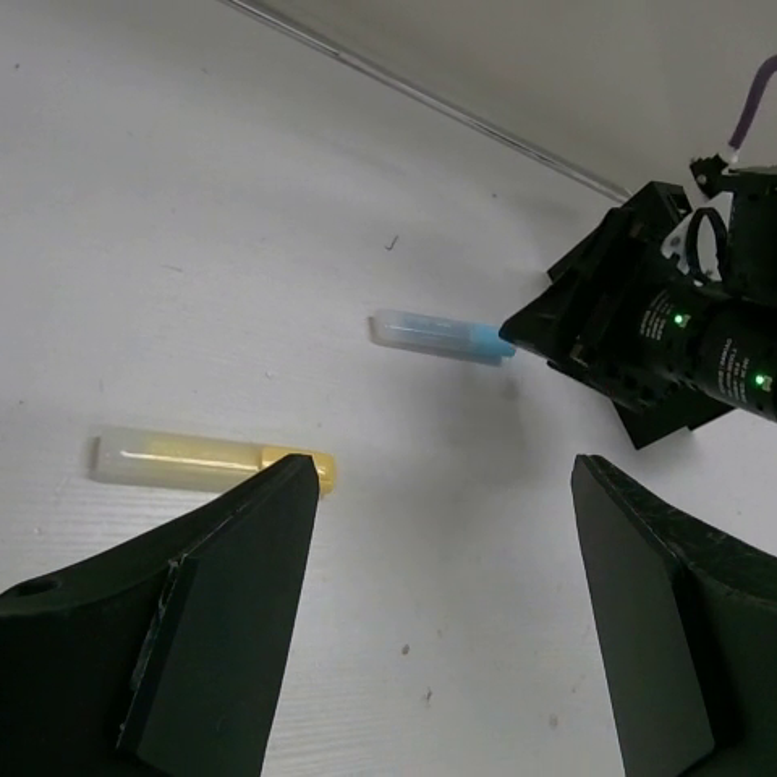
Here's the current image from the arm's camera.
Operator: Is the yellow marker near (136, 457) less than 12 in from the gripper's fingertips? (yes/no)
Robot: Yes.
